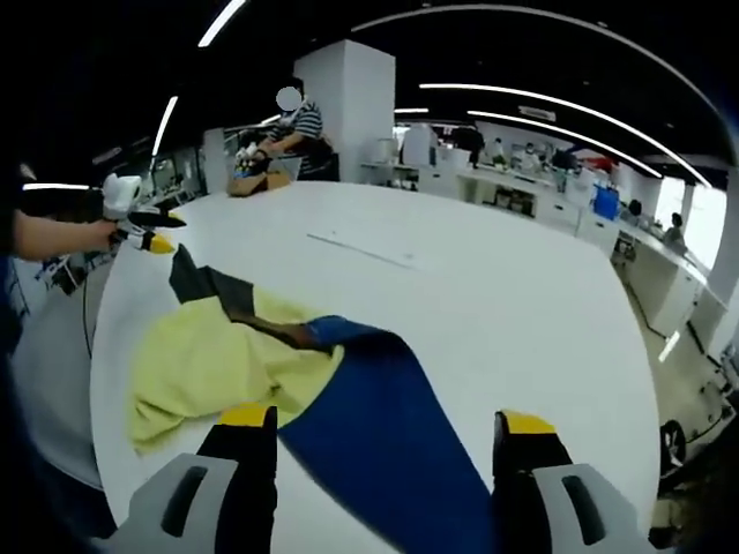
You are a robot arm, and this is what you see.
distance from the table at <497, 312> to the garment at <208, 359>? 38.3 cm
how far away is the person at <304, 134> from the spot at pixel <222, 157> 451.2 cm
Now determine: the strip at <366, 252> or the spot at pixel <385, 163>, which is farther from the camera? the spot at pixel <385, 163>
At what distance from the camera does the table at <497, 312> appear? 32.1 cm
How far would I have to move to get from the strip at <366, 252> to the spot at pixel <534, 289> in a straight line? 32.1 cm
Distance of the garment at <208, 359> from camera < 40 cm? yes
